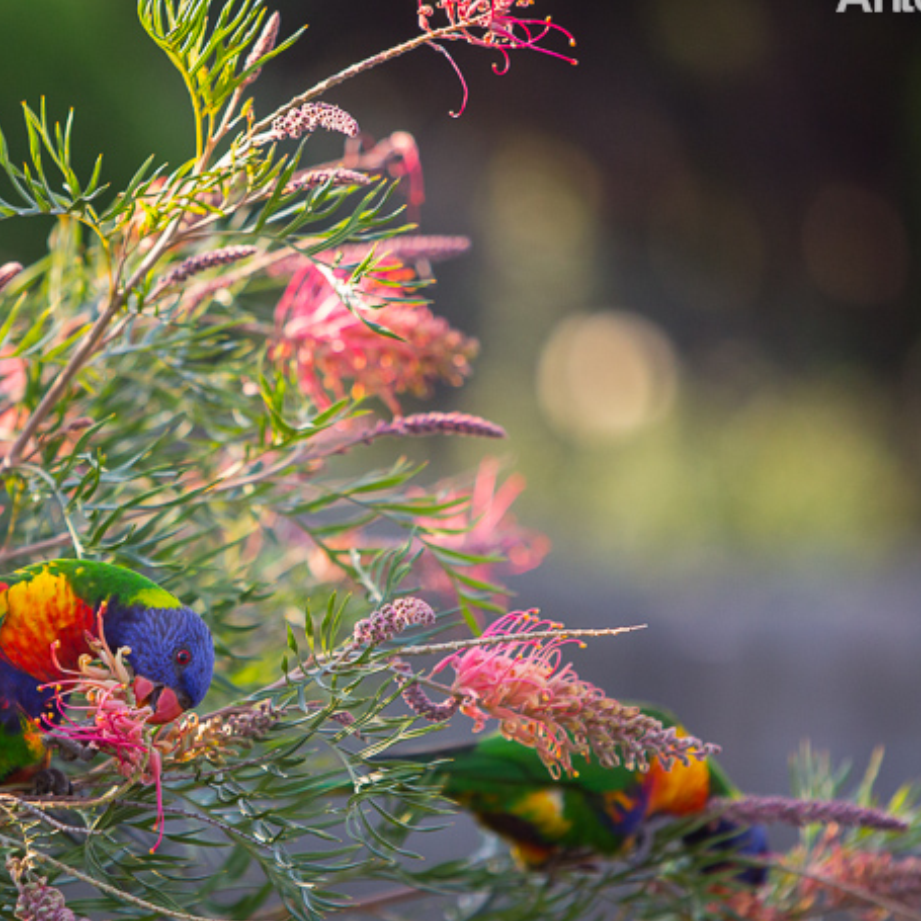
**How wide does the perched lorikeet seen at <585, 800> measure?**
Width-wise, the perched lorikeet seen at <585, 800> comes in at 8.7 centimeters.

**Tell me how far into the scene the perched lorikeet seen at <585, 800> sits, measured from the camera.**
Relative to the camera, the perched lorikeet seen at <585, 800> sits at a depth of 83.6 centimeters.

